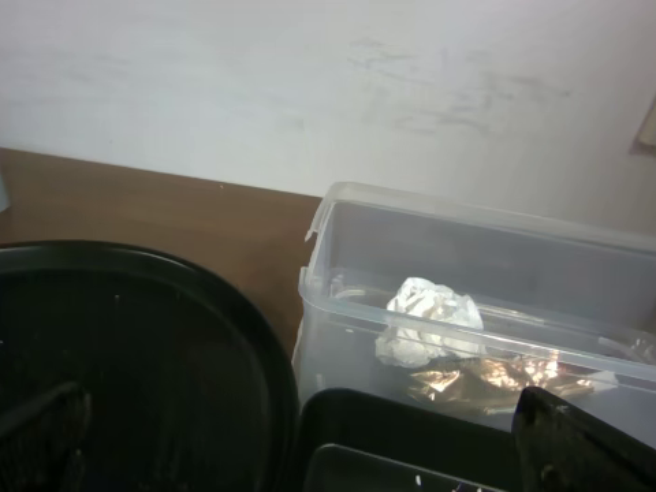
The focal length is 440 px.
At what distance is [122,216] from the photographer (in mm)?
501

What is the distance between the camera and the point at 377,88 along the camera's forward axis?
556mm

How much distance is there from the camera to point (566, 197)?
0.610m

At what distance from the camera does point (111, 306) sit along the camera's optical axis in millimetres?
357

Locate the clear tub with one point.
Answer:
[509,315]

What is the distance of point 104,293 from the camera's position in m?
0.368

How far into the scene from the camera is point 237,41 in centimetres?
53.9

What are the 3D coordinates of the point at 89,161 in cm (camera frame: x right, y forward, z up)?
(-34.9, 62.4, 12.3)

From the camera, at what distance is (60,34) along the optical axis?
0.545m

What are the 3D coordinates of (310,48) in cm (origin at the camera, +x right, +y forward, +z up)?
(-2.2, 53.8, 24.1)

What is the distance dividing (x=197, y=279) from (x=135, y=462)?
16.5cm

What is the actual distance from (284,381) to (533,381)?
0.581 ft

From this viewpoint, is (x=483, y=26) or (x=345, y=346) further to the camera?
(x=483, y=26)

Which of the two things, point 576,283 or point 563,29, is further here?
point 563,29

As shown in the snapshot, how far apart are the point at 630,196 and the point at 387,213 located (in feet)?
1.315

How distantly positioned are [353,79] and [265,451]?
44.4cm

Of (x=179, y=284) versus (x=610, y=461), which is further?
(x=179, y=284)

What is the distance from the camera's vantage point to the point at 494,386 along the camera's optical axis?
319 millimetres
